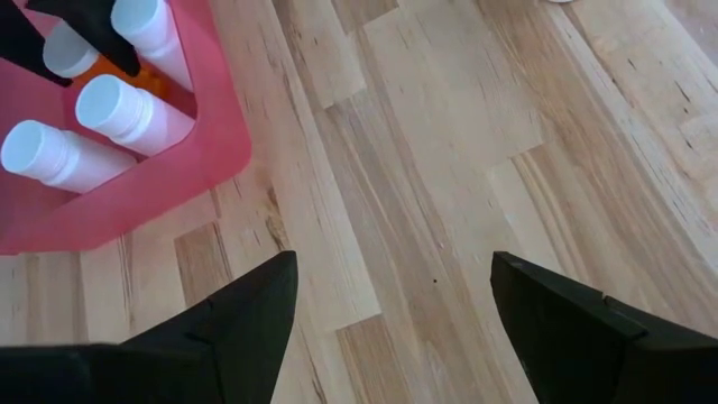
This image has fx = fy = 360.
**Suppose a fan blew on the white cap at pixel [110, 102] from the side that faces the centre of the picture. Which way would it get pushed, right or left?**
Left.

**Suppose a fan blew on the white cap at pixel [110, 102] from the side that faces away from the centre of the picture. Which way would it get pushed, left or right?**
Right.

